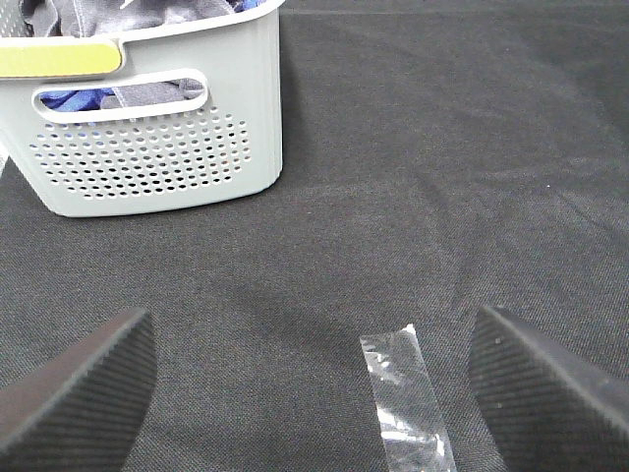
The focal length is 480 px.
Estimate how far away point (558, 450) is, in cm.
8.4
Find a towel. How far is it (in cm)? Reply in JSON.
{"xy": [139, 15], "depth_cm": 46.8}
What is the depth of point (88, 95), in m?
0.422
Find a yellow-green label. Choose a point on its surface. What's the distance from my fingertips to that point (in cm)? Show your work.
Where the fingertips would meet: pixel (312, 342), depth ~ 12.1 cm
Yellow-green label: pixel (59, 59), depth ~ 31.2 cm
Forward = object depth - fingertip depth = 31.2 - 12.1 = 19.1 cm
Right of the fingertips ~ -16.1 cm
Down from the fingertips ~ -13.1 cm
Distance = sqrt(forward**2 + right**2 + down**2) = sqrt(19.1**2 + (-16.1)**2 + (-13.1)**2) = 28.2 cm
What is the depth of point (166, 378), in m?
0.362
